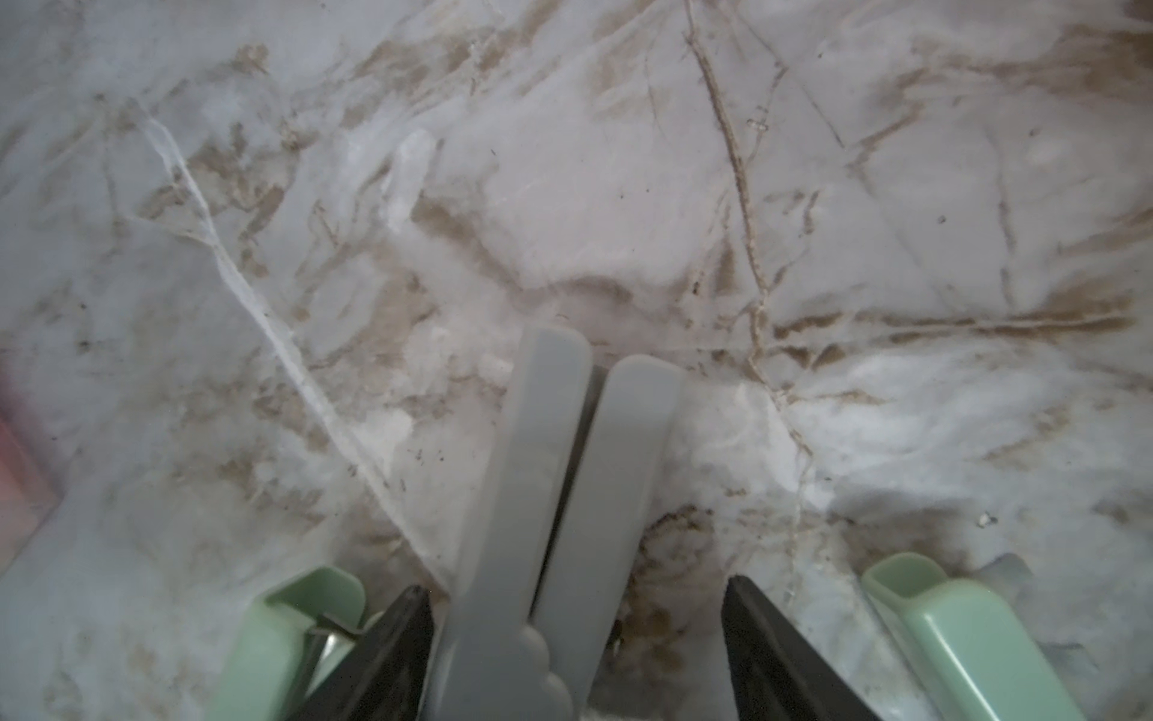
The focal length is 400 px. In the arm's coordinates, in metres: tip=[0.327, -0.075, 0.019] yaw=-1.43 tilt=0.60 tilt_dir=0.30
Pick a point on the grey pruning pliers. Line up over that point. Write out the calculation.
Grey pruning pliers: pixel (517, 493)
Where the gripper would land: (570, 604)
Offset right in the image ≈ -0.010 m
Offset up in the image ≈ 0.026 m
Image right, in the arm's axes = (cos(yaw), sin(yaw)) = (cos(-1.43), sin(-1.43)) = (0.140, -0.990)
Image up, in the arm's axes = (-sin(yaw), cos(yaw)) = (0.990, 0.140)
Move = offset right × image right + offset up × image up = -0.010 × (0.140, -0.990) + 0.026 × (0.990, 0.140) = (0.024, 0.014) m
Target = tip + move = (0.327, -0.075) + (0.024, 0.014) = (0.351, -0.061) m
Length of the move = √(0.024² + 0.014²) = 0.028 m
Already lined up (within 0.02 m)? 0.028 ≥ 0.02, so no
